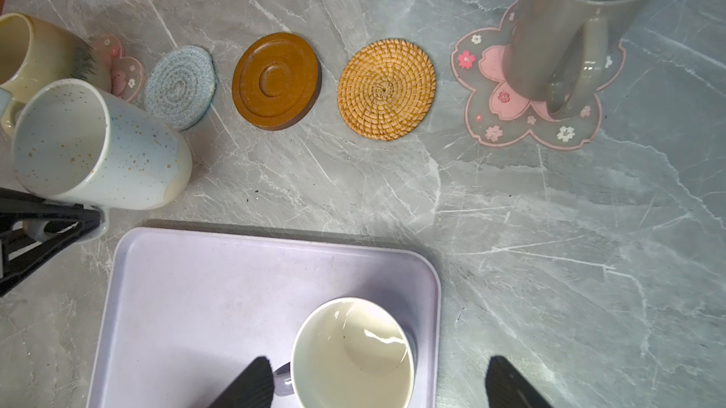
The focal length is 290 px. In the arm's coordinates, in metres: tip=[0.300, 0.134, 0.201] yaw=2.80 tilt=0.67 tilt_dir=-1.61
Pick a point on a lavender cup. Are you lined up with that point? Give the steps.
Lavender cup: pixel (353, 369)
Going straight down, the gripper lands at: (420, 296)
Gap right in the image: about -0.060 m
Gap up in the image: about -0.060 m
Image right, in the arm's axes = (cos(yaw), sin(yaw)) = (cos(2.80), sin(2.80)) = (-0.942, 0.335)
Image up, in the arm's axes = (-sin(yaw), cos(yaw)) = (-0.335, -0.942)
Move = gap right * image right + gap up * image up = -0.060 * (-0.942, 0.335) + (-0.060) * (-0.335, -0.942) = (0.077, 0.036) m
New position = tip + move = (0.300, 0.134) + (0.077, 0.036) = (0.377, 0.170) m
Distance to move = sqrt(0.077^2 + 0.036^2) = 0.085 m
Lined up (within 0.02 m)? 0.085 >= 0.02, so no
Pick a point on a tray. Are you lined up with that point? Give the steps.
Tray: pixel (164, 296)
Going straight down, the gripper lands at: (420, 296)
Gap right in the image: about -0.293 m
Gap up in the image: about -0.006 m
Image right, in the arm's axes = (cos(yaw), sin(yaw)) = (cos(2.80), sin(2.80)) = (-0.942, 0.335)
Image up, in the arm's axes = (-sin(yaw), cos(yaw)) = (-0.335, -0.942)
Move = gap right * image right + gap up * image up = -0.293 * (-0.942, 0.335) + (-0.006) * (-0.335, -0.942) = (0.278, -0.093) m
New position = tip + move = (0.300, 0.134) + (0.278, -0.093) = (0.578, 0.041) m
Distance to move = sqrt(0.278^2 + (-0.093)^2) = 0.293 m
Lined up (within 0.02 m)? 0.293 >= 0.02, so no
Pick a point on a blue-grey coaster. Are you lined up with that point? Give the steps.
Blue-grey coaster: pixel (180, 86)
Going straight down, the gripper lands at: (420, 296)
Gap right in the image: about -0.296 m
Gap up in the image: about 0.235 m
Image right, in the arm's axes = (cos(yaw), sin(yaw)) = (cos(2.80), sin(2.80)) = (-0.942, 0.335)
Image up, in the arm's axes = (-sin(yaw), cos(yaw)) = (-0.335, -0.942)
Move = gap right * image right + gap up * image up = -0.296 * (-0.942, 0.335) + 0.235 * (-0.335, -0.942) = (0.200, -0.321) m
New position = tip + move = (0.300, 0.134) + (0.200, -0.321) = (0.500, -0.187) m
Distance to move = sqrt(0.200^2 + (-0.321)^2) = 0.378 m
Lined up (within 0.02 m)? 0.378 >= 0.02, so no
